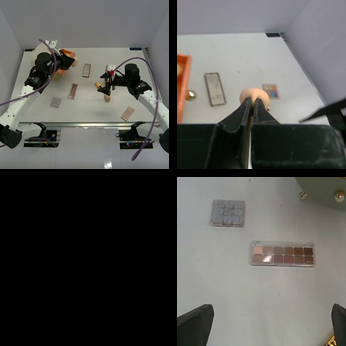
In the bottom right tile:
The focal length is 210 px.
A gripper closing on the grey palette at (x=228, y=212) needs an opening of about 72 millimeters.
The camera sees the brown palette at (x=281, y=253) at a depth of 429 millimeters.
